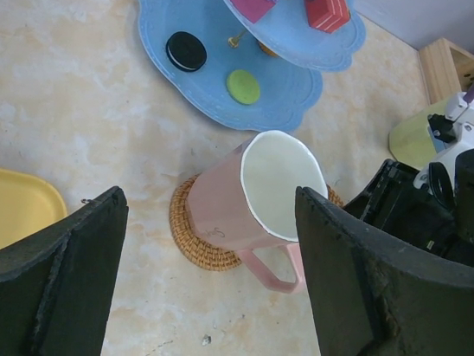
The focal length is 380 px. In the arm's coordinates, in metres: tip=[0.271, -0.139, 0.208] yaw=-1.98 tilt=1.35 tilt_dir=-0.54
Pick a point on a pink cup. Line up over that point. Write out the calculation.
Pink cup: at (240, 200)
Going straight down, the gripper lands at: (93, 262)
Error right in the image ≈ 0.068 m
Error up in the image ≈ 0.031 m
Image right, in the arm's axes = (cos(yaw), sin(yaw)) = (cos(-1.98), sin(-1.98)) = (-0.398, -0.917)
Image up, in the arm's axes = (-sin(yaw), cos(yaw)) = (0.917, -0.398)
Move = error right × image right + error up × image up = 0.068 × (-0.398, -0.917) + 0.031 × (0.917, -0.398) = (0.001, -0.075) m
Target = tip + move = (0.271, -0.139) + (0.001, -0.075) = (0.272, -0.214) m
Length of the move = √(0.001² + (-0.075)²) = 0.075 m
Lined up to begin with (within 0.02 m)? 0.075 ≥ 0.02, so no
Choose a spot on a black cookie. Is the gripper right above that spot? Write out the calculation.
Black cookie: at (184, 48)
Going straight down, the gripper lands at: (93, 262)
Error right in the image ≈ 0.063 m
Error up in the image ≈ 0.229 m
Image right, in the arm's axes = (cos(yaw), sin(yaw)) = (cos(-1.98), sin(-1.98)) = (-0.398, -0.917)
Image up, in the arm's axes = (-sin(yaw), cos(yaw)) = (0.917, -0.398)
Move = error right × image right + error up × image up = 0.063 × (-0.398, -0.917) + 0.229 × (0.917, -0.398) = (0.185, -0.149) m
Target = tip + move = (0.271, -0.139) + (0.185, -0.149) = (0.456, -0.288) m
Length of the move = √(0.185² + (-0.149)²) = 0.238 m
Lined up (within 0.02 m)? 0.238 ≥ 0.02, so no
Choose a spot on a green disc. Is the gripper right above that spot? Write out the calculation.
Green disc: at (243, 87)
Going straight down, the gripper lands at: (93, 262)
Error right in the image ≈ 0.142 m
Error up in the image ≈ 0.205 m
Image right, in the arm's axes = (cos(yaw), sin(yaw)) = (cos(-1.98), sin(-1.98)) = (-0.398, -0.917)
Image up, in the arm's axes = (-sin(yaw), cos(yaw)) = (0.917, -0.398)
Move = error right × image right + error up × image up = 0.142 × (-0.398, -0.917) + 0.205 × (0.917, -0.398) = (0.131, -0.212) m
Target = tip + move = (0.271, -0.139) + (0.131, -0.212) = (0.402, -0.351) m
Length of the move = √(0.131² + (-0.212)²) = 0.249 m
Lined up (within 0.02 m)? 0.249 ≥ 0.02, so no
